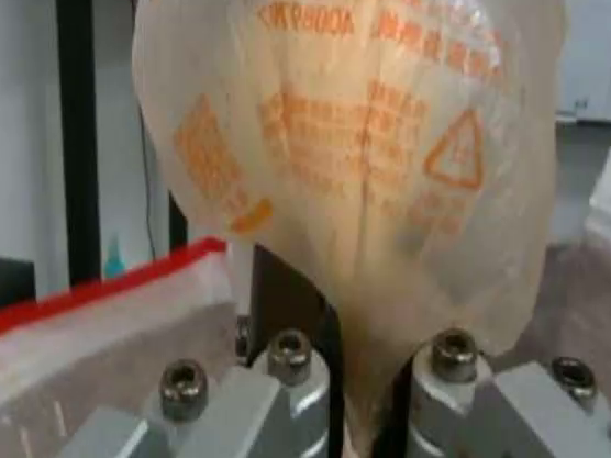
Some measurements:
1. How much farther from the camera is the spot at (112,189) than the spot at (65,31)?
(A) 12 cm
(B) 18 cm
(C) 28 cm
(C)
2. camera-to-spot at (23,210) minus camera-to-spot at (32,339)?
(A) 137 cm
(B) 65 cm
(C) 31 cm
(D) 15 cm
(B)
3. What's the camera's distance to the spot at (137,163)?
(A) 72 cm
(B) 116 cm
(B)
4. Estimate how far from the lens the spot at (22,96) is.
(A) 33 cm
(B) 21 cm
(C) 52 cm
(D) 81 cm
(D)
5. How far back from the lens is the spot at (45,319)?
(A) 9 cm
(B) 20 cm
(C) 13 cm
(B)
